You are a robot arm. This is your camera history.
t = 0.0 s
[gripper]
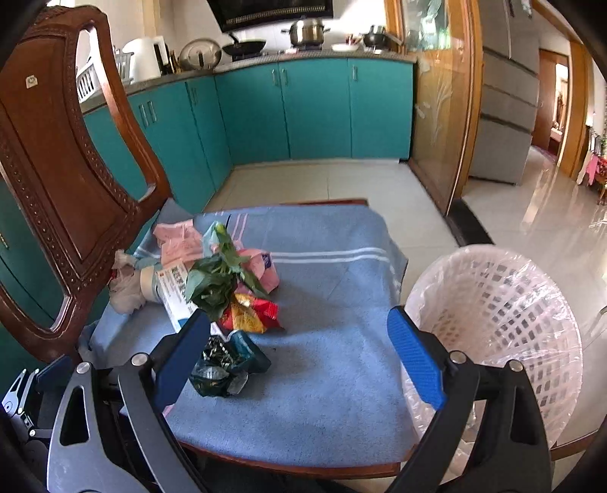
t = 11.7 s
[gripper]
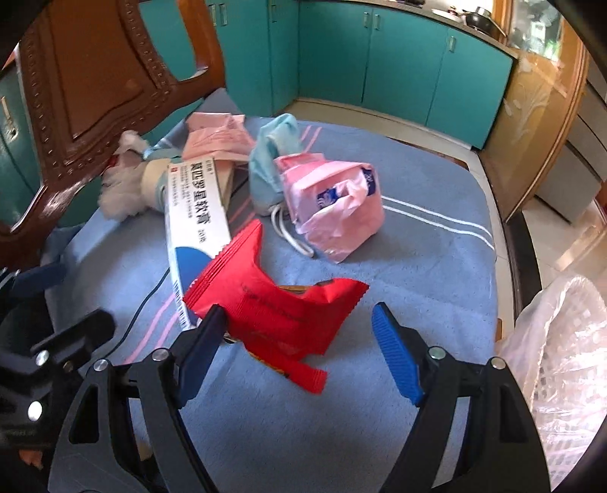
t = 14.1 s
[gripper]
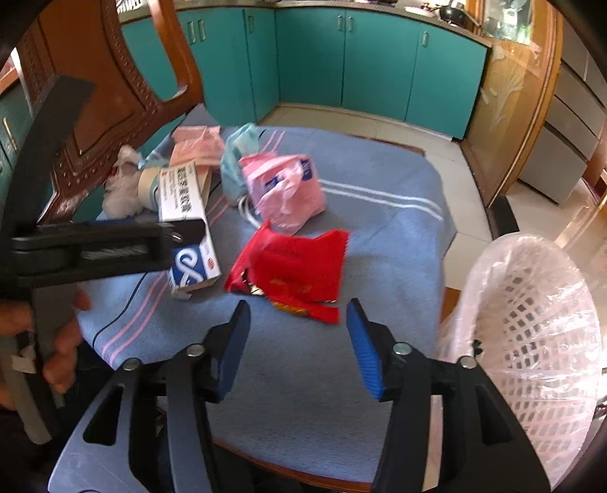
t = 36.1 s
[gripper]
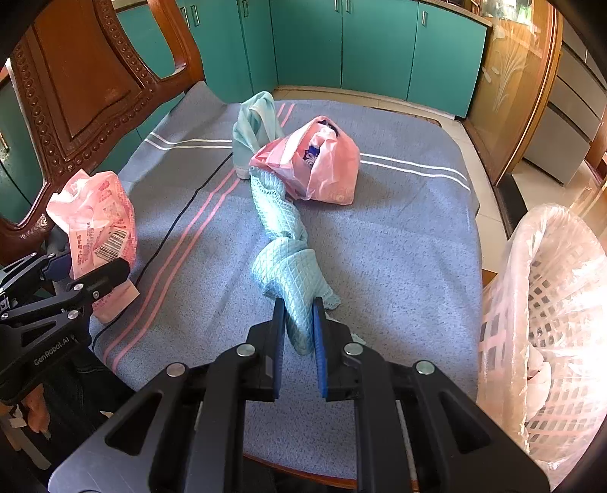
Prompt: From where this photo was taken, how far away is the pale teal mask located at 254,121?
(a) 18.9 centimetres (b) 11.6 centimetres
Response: (a)

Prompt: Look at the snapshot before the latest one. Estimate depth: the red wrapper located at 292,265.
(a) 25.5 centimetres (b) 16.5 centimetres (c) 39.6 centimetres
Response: (b)

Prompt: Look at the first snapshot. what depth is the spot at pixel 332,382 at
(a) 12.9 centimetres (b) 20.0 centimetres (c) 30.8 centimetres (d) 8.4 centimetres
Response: (b)

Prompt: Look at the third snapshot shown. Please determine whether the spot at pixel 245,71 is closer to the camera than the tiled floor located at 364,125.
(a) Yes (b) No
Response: (a)

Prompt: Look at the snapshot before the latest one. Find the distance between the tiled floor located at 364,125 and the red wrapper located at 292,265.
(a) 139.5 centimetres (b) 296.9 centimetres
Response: (a)

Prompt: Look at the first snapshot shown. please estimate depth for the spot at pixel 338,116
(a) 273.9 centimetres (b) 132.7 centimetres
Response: (b)

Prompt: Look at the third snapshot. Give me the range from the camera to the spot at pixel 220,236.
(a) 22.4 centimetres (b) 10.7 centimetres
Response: (a)

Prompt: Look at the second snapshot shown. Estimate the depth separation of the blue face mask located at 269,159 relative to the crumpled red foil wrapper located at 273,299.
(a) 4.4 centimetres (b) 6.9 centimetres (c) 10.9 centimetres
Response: (b)

